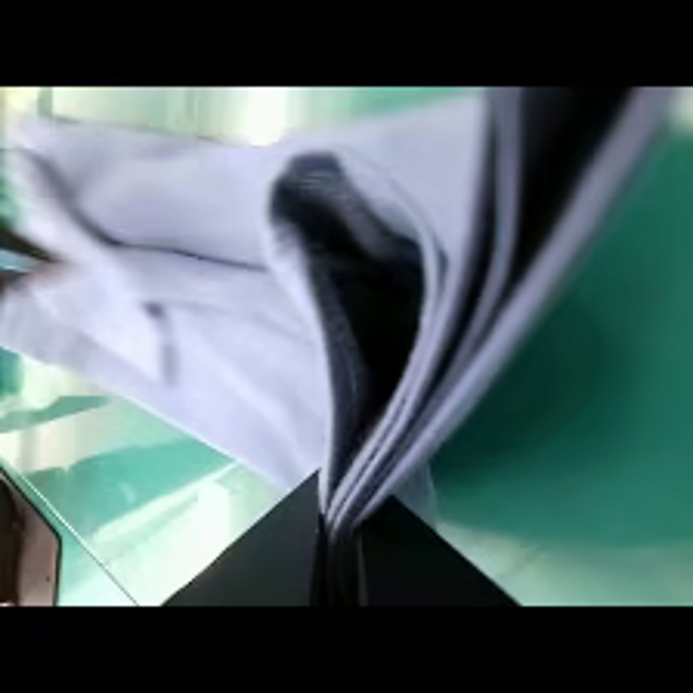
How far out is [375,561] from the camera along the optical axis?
0.120 m

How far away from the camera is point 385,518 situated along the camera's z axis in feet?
0.445

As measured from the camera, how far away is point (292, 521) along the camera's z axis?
5.31 inches

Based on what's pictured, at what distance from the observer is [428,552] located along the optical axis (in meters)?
0.120

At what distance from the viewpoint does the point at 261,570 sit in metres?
0.114

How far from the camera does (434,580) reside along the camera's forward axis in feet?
0.361

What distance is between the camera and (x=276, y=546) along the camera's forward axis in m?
0.123
